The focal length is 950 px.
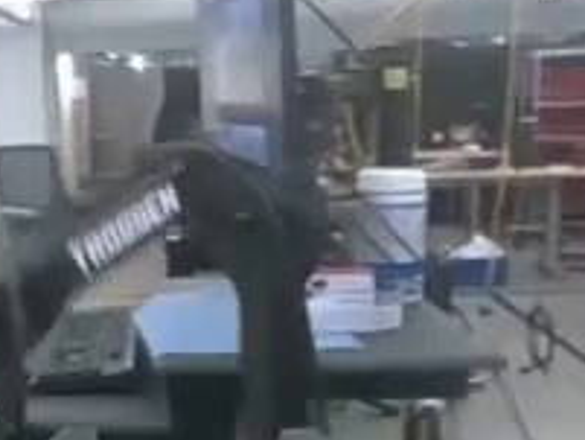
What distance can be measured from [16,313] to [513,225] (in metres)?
5.25

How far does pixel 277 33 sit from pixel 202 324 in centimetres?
41.4

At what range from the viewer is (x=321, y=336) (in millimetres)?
1335

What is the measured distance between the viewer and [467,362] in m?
1.29

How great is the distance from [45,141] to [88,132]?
0.774 ft

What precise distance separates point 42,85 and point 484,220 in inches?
100.40

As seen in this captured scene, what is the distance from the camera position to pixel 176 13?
4.97 meters

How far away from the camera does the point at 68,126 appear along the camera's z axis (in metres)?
4.93

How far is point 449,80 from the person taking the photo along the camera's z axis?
549.1 cm

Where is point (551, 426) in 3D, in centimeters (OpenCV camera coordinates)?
(101.5, 83.9, 400.8)

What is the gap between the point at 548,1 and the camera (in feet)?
18.09

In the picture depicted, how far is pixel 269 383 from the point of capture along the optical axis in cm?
71.2

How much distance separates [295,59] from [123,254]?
2.327 feet

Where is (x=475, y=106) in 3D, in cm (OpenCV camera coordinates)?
(95.8, -60.6, 551.9)

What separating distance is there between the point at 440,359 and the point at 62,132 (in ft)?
12.99

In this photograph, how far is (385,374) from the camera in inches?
49.35

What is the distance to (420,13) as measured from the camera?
5420 millimetres

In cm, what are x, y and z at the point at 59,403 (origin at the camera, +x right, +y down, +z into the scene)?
(-32.3, 25.4, 126.8)
